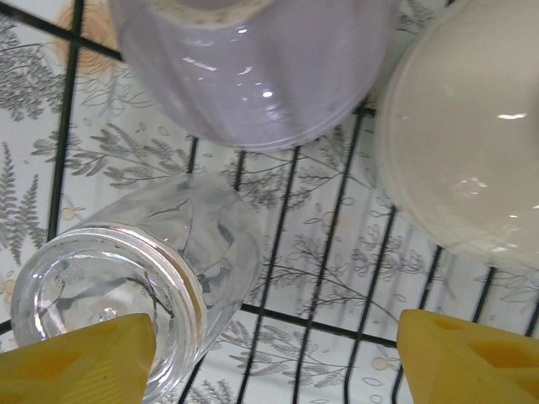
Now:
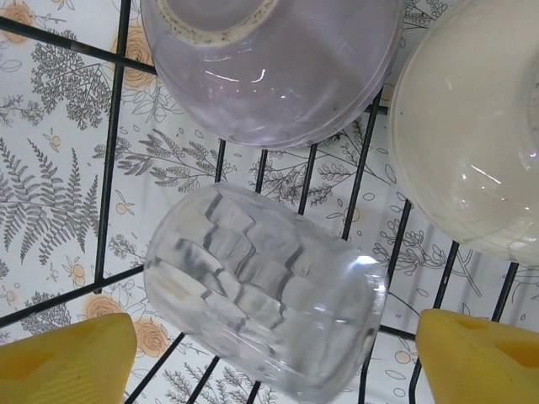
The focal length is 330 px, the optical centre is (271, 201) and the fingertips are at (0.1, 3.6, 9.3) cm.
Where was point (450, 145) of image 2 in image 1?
[453, 149]
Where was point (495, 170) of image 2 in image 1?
[490, 177]
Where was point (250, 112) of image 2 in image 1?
[235, 108]
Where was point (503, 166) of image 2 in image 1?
[499, 173]
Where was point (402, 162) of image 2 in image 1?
[396, 165]
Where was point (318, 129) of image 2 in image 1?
[308, 131]
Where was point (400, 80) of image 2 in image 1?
[395, 83]
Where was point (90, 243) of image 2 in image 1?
[27, 255]
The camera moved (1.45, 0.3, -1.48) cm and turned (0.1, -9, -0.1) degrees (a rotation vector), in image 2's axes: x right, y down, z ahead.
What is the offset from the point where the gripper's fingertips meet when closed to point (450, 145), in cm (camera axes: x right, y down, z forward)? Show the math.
Same point in image 1: (453, 149)
Lens distortion: small
Without the rotation = (453, 149) rotated by (-0.1, 9, 0.1) degrees = (528, 144)
Disparity in x = 528 - 450 = 78 px
Pixels from centre = 528 - 271 = 257 px
Depth = (focal length * move right - pixels from centre * move ahead) / disparity = (330 * 1.45 - 257 * (-1.48)) / 78 = (478.5 - (-380.36)) / 78 = 858.86 / 78 = 11.0 cm
Right of the camera = (x - centre x) * depth / focal length = (450 - 271) * 11.0 / 330 = 6.0 cm
Down from the camera = (y - centre y) * depth / focal length = (145 - 201) * 11.0 / 330 = -1.9 cm
Offset = (right, down, depth) - fingertips = (6.0, -1.9, 11.0) - (0.1, 3.6, 9.3) = (5.9, -5.5, 1.7) cm
Between the fingers? no
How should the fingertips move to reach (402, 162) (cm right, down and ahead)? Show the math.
Same point in image 1: (396, 165)
Lens distortion: small
Without the rotation = (396, 165) rotated by (-0.1, 9, 0.1) degrees = (460, 163)
Disparity in x = 460 - 402 = 58 px
Pixels from centre = 460 - 271 = 189 px
Depth = (focal length * move right - pixels from centre * move ahead) / disparity = (330 * 1.45 - 189 * (-1.48)) / 58 = (478.5 - (-279.72)) / 58 = 758.22 / 58 = 13.1 cm
Right of the camera = (x - centre x) * depth / focal length = (402 - 271) * 13.1 / 330 = 5.2 cm
Down from the camera = (y - centre y) * depth / focal length = (162 - 201) * 13.1 / 330 = -1.5 cm
Offset = (right, down, depth) - fingertips = (5.2, -1.5, 13.1) - (0.1, 3.6, 9.3) = (5.1, -5.1, 3.8) cm
Between the fingers? no
